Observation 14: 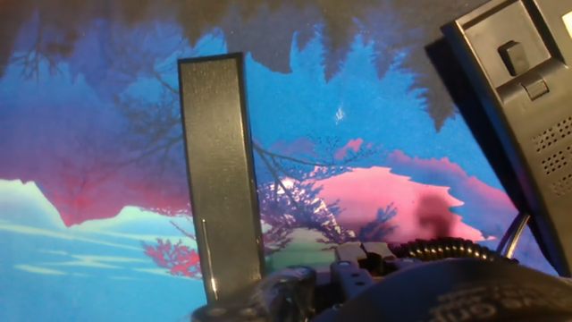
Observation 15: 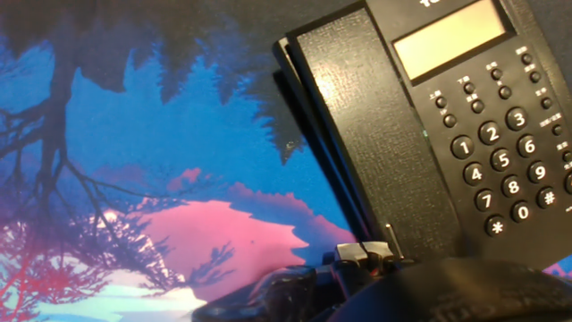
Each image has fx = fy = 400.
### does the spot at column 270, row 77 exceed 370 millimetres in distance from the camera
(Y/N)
N.

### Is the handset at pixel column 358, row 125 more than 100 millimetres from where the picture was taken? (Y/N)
Y.

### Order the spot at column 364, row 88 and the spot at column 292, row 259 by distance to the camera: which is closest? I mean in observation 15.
The spot at column 364, row 88.

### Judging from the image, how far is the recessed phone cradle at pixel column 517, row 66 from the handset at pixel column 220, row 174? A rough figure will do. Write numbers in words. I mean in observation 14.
Two hundred five millimetres.

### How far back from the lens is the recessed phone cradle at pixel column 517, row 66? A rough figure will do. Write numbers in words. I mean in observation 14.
Two hundred fifty-seven millimetres.

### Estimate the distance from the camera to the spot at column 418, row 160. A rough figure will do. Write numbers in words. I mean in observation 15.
Two hundred seventeen millimetres.

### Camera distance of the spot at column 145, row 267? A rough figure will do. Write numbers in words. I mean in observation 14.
Three hundred fourteen millimetres.

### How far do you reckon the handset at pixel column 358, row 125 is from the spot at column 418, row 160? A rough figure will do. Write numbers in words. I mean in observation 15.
Thirty-eight millimetres.

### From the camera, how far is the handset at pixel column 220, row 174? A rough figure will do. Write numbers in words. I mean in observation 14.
Two hundred seventy-six millimetres.

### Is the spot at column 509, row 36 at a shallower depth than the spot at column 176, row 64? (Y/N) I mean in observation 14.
Y.

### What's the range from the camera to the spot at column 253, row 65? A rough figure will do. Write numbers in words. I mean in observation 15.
Two hundred eighty millimetres.

